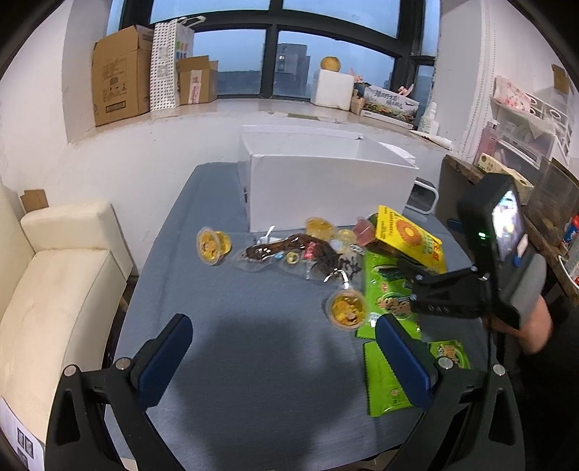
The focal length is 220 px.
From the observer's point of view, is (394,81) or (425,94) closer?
(425,94)

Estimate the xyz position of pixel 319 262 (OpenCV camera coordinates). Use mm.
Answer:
(39, 14, 258)

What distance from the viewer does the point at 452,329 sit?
222 millimetres

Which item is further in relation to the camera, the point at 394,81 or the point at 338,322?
the point at 394,81

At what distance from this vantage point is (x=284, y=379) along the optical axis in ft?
0.583

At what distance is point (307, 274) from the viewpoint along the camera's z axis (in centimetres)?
25.8

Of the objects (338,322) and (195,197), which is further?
(195,197)

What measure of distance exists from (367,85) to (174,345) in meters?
1.028

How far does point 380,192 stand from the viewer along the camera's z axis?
1.080 ft

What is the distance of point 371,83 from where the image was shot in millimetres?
898

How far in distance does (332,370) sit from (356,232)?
0.647ft

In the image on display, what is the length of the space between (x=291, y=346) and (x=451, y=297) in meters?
0.162

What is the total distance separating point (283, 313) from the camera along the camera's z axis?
0.231 metres

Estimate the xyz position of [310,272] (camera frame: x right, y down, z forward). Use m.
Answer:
(0.029, 0.025, 0.257)

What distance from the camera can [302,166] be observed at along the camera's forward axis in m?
0.272

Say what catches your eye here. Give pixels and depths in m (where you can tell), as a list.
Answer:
- yellow snack packet (409, 237): 0.274 m
- open white box (326, 188): 0.304 m
- cream sofa (54, 290)
- blue-grey table (235, 344): 0.198 m
- dark sausage pack (286, 250): 0.273 m

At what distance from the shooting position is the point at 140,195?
60.7cm

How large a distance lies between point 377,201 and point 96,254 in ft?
2.805
